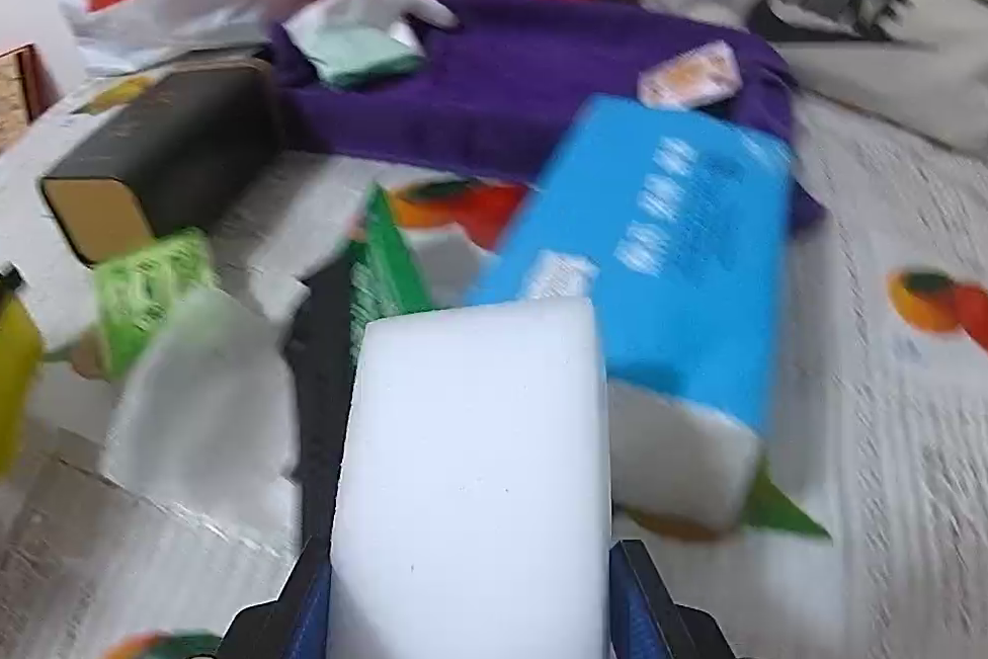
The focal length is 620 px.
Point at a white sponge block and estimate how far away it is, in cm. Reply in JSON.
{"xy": [471, 520], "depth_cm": 10.3}
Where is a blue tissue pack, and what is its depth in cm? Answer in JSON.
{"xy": [656, 215], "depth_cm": 18.6}
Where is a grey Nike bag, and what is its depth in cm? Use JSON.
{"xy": [898, 18], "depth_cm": 29.6}
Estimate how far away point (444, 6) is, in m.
0.41
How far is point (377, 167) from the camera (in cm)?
31.9
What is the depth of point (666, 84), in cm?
34.7
